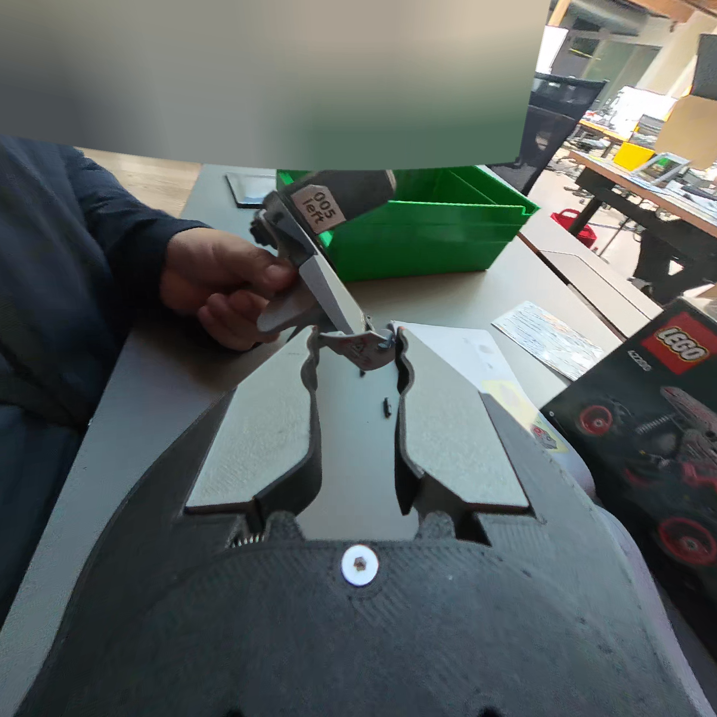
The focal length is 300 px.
farther target (the panel at pixel <355, 349>, the surface at <671, 655>) = surface at <671, 655>
viewer distance to the sticker sheet at pixel <547, 337> (centimeters) = 38.2
foreground pick, the green bin at pixel <427, 233> vs the black set box at pixel <640, 407> = black set box
foreground pick, the surface at <542, 338> vs the surface at <519, 513> = surface at <519, 513>
the surface at <393, 524> distance from viewpoint (centimeters) = 19.8
the surface at <629, 0> depth value (centimeters) = 491.0
